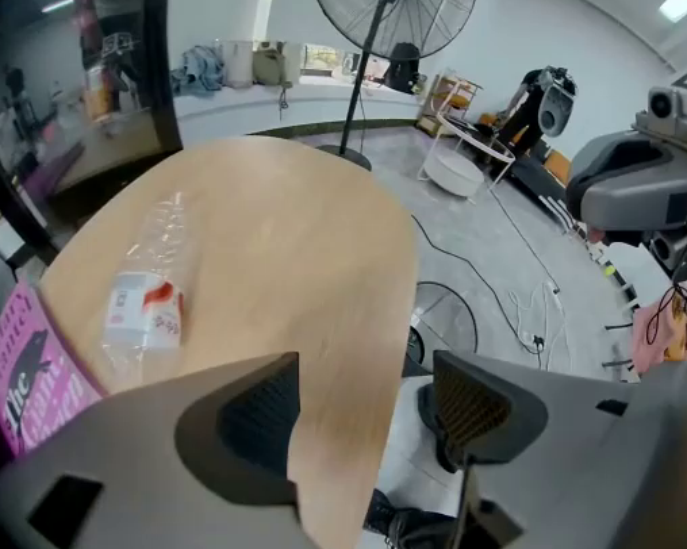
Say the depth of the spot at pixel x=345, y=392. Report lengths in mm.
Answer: The camera is 184 mm from the spot at pixel x=345, y=392.
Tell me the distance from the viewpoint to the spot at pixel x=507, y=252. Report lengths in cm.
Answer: About 107.2 cm.
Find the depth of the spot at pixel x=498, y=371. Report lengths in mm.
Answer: Approximately 58 mm.
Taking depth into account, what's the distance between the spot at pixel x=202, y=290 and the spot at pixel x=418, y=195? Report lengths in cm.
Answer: Roughly 126.5 cm.
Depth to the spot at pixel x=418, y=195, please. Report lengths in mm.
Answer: I'd estimate 1172 mm.
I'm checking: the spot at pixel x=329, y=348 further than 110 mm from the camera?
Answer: yes
